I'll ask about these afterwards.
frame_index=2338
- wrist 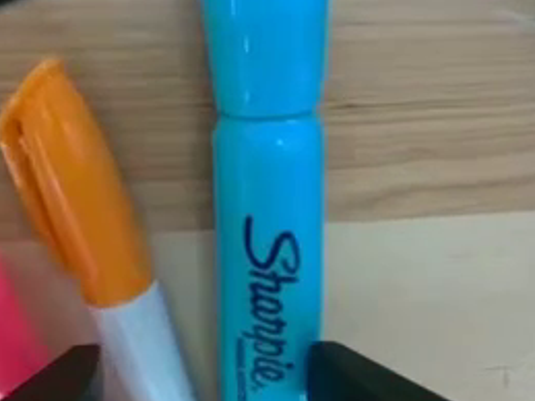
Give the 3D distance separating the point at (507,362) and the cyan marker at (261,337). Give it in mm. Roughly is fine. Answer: 65 mm
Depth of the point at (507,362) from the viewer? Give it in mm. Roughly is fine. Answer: 149 mm
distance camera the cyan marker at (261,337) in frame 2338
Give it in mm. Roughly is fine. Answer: 110 mm
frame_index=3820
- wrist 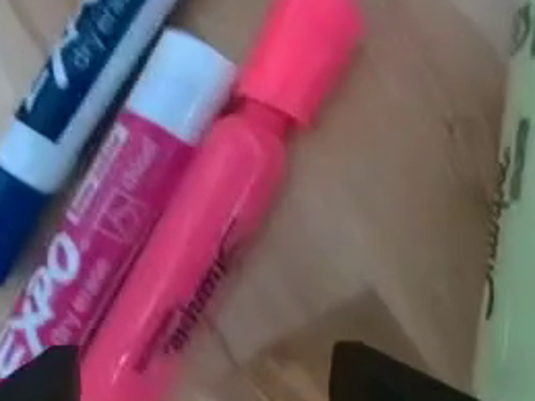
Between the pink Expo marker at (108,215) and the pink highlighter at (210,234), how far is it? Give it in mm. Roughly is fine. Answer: 20 mm
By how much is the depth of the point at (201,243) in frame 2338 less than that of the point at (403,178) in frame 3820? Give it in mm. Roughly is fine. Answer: 24 mm
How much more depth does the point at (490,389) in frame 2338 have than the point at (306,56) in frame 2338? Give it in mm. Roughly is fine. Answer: 51 mm
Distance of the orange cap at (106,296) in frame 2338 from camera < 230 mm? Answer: Yep
